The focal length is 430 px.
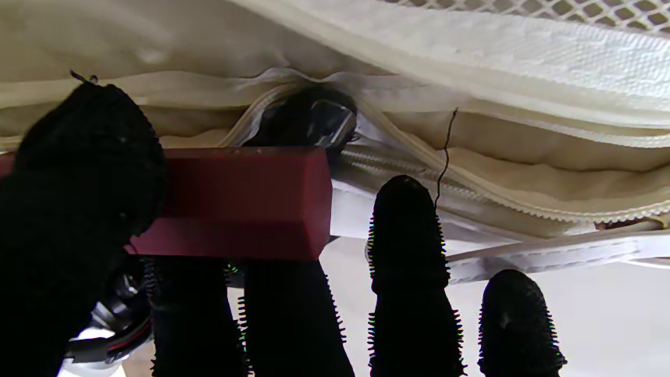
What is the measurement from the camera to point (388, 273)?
0.361 feet

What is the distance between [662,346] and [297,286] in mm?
424

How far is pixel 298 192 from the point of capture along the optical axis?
0.099 meters

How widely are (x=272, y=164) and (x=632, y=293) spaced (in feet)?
1.378

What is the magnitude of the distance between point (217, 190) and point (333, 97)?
0.043 meters

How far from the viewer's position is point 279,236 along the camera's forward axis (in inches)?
4.01

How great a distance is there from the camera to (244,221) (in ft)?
0.328

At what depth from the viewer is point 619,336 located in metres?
0.392

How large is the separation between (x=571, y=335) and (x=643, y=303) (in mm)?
72

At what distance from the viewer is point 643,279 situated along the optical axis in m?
0.380

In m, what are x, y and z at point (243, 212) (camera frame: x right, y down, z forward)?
(-0.021, 0.006, 0.100)

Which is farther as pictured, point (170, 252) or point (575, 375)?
point (575, 375)

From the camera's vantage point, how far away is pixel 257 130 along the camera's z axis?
12.7cm

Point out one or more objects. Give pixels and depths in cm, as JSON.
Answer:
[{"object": "red case", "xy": [225, 200], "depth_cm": 10.1}]

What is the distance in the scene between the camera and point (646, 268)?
37.8 centimetres

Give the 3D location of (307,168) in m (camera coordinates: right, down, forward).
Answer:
(-0.006, -0.004, 0.101)

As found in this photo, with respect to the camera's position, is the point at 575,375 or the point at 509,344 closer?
the point at 509,344
